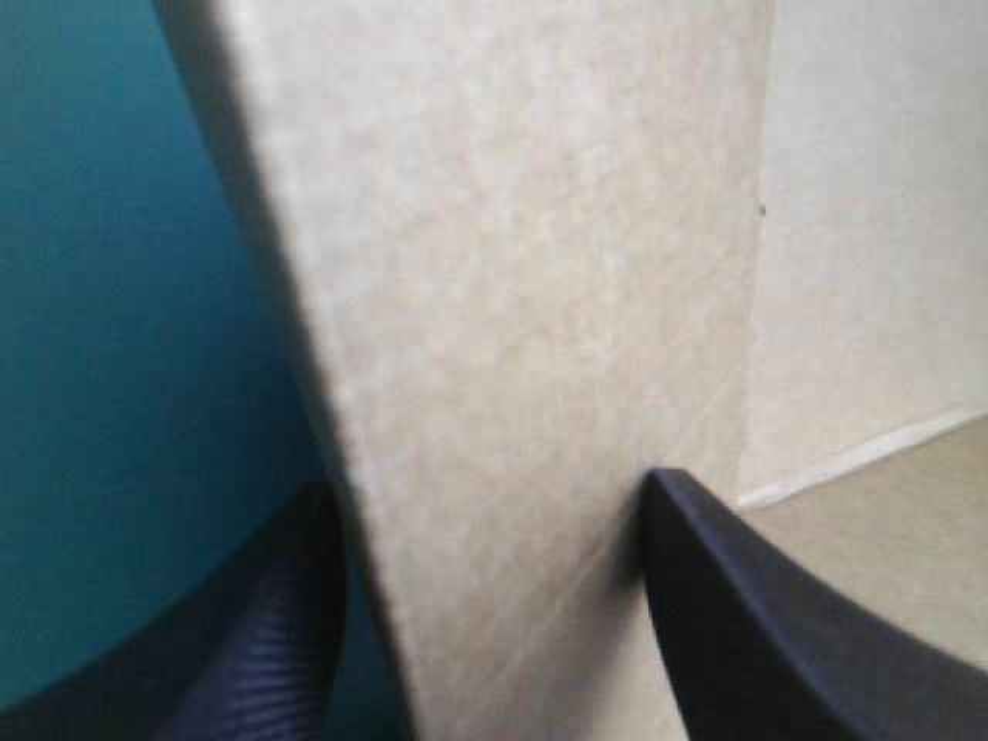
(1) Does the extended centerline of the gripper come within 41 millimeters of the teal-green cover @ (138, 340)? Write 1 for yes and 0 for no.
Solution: 0
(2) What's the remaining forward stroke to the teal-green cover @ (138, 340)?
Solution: 10.2 centimeters.
